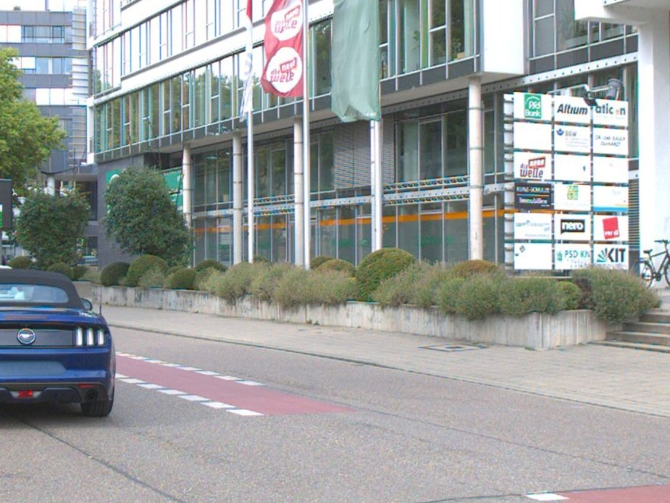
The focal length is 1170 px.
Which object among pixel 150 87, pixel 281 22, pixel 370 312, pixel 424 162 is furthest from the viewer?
pixel 150 87

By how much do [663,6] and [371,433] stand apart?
22174 mm

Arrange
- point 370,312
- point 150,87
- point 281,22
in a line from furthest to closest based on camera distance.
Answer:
point 150,87 → point 281,22 → point 370,312

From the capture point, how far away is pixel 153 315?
111 ft

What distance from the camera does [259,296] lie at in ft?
93.8

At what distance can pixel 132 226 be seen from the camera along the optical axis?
124 feet

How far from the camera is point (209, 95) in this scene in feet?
167

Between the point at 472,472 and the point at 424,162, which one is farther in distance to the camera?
the point at 424,162

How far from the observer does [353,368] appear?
17.7 m

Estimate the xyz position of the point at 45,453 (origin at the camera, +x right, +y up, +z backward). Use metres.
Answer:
(-2.30, -1.54, -9.17)

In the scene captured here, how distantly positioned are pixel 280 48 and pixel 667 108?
9.77m

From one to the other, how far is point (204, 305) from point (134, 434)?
861 inches

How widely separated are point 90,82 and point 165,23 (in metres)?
12.8

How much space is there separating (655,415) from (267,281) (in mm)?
16429

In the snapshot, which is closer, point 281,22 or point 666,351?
point 666,351

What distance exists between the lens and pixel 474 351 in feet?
64.3

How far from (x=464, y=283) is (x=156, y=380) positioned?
7.88 meters

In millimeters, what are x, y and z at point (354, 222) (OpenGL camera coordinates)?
(713, 1051, -44366)

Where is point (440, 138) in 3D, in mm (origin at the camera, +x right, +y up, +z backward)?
(3687, 3805, -41950)

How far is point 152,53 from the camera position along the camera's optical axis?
57380 millimetres

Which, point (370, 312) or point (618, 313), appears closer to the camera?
point (618, 313)

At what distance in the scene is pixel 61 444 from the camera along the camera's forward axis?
9538 mm

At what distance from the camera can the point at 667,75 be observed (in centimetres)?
3013
